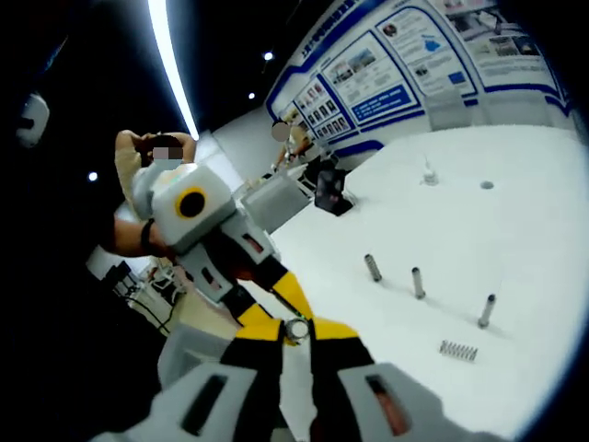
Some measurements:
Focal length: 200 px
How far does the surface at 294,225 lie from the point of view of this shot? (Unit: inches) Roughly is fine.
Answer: Depth: 30 inches.
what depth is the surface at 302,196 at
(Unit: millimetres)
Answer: 1531 millimetres.
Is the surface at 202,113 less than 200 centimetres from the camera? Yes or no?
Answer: No.
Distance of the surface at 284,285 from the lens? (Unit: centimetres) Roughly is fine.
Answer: It's roughly 14 centimetres from the lens.
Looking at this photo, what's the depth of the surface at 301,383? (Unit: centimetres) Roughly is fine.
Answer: Its depth is about 22 centimetres.
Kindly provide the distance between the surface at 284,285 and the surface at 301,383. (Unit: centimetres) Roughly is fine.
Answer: About 20 centimetres apart.
